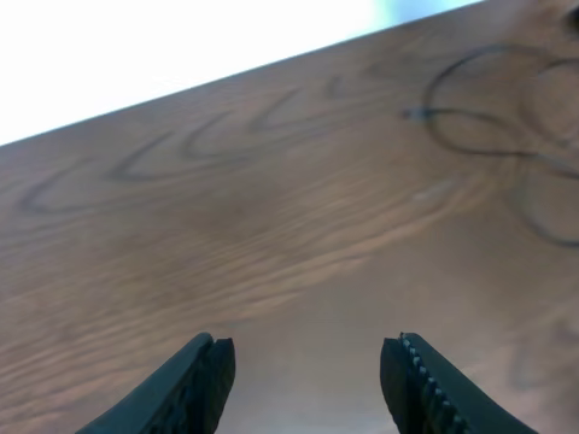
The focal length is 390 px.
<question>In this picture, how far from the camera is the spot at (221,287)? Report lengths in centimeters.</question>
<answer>46.9 centimeters</answer>
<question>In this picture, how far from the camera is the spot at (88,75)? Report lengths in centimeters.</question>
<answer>50.4 centimeters</answer>
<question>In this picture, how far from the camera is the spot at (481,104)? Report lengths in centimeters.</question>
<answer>62.8 centimeters</answer>
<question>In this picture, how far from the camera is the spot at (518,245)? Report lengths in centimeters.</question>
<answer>52.0 centimeters</answer>
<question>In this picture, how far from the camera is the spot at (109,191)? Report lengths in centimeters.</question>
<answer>51.3 centimeters</answer>
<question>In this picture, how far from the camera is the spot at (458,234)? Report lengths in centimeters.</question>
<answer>52.1 centimeters</answer>
